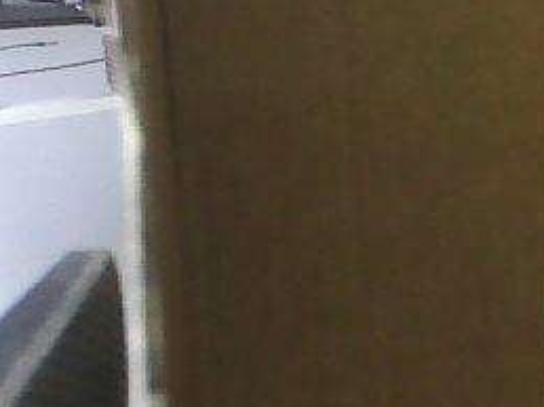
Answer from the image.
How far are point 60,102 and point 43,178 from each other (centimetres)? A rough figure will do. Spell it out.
thirty-two centimetres
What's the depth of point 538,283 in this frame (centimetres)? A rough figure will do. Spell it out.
fifteen centimetres
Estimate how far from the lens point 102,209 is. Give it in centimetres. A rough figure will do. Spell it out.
three hundred nine centimetres
